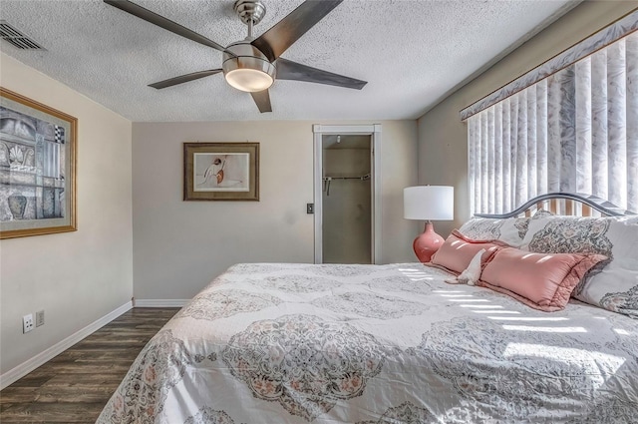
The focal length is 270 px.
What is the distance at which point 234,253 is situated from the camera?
3.32 metres

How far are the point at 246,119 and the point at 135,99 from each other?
1123 mm

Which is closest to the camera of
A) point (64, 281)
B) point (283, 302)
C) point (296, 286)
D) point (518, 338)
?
point (518, 338)

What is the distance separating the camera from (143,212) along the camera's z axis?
10.9 ft

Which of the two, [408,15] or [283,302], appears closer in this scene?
[283,302]

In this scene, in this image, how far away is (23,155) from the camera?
199 cm

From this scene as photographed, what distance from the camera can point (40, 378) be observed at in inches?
74.9

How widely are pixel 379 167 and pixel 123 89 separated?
9.00 feet

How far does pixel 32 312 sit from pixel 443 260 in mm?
3101

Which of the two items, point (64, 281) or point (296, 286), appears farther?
point (64, 281)

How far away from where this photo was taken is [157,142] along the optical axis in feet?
10.9

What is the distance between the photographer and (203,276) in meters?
3.31

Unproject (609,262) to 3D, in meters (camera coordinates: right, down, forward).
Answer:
(1.24, 0.22, 1.15)

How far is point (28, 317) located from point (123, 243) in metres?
1.24

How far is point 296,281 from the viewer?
1.64 meters

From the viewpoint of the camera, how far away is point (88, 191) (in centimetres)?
263

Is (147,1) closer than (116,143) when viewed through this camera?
Yes

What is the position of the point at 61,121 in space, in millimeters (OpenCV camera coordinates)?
(-2199, -774, 2289)

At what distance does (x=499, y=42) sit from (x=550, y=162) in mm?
886

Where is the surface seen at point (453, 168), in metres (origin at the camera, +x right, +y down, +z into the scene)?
(1.35, -0.44, 2.69)

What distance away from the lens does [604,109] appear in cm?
137

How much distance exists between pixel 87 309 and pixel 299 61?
118 inches

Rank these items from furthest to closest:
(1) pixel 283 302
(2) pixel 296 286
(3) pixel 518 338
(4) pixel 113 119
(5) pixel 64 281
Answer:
(4) pixel 113 119 > (5) pixel 64 281 > (2) pixel 296 286 > (1) pixel 283 302 > (3) pixel 518 338
